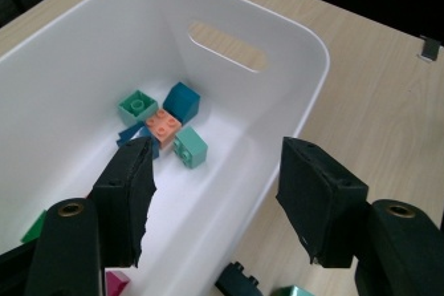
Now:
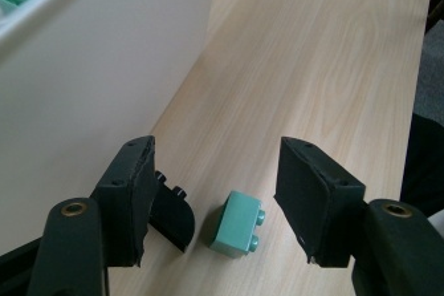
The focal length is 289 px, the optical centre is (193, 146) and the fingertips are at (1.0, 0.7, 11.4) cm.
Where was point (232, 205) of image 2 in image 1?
[293, 295]
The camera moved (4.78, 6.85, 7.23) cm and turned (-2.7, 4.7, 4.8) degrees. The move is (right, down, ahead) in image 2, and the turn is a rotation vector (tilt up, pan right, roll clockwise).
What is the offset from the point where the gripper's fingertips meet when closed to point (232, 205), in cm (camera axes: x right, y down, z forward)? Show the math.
Same point in image 1: (293, 295)
Lens distortion: small
Without the rotation = (293, 295) rotated by (2.7, -4.7, -4.8) degrees = (276, 267)
Parallax in y = 267 − 205 = 62 px
Pixels from centre = 267 − 146 = 121 px
Depth = (focal length × move down − pixels from centre × move ahead) ÷ parallax = (289 × 6.85 − 121 × 7.23) ÷ 62 = (1979.65 − 874.83) ÷ 62 = 1104.82 ÷ 62 = 17.8 cm
Right of the camera = (x − centre x) × depth ÷ focal length = (232 − 193) × 17.8 ÷ 289 = 2.4 cm
Down from the camera = (y − centre y) × depth ÷ focal length = (205 − 146) × 17.8 ÷ 289 = 3.6 cm
From the fingertips = (right, down, depth) − fingertips = (2.4, 3.6, 17.8) − (1.0, 0.7, 11.4) = (1.4, 2.9, 6.4) cm
Would closing now pinch that exact spot? no
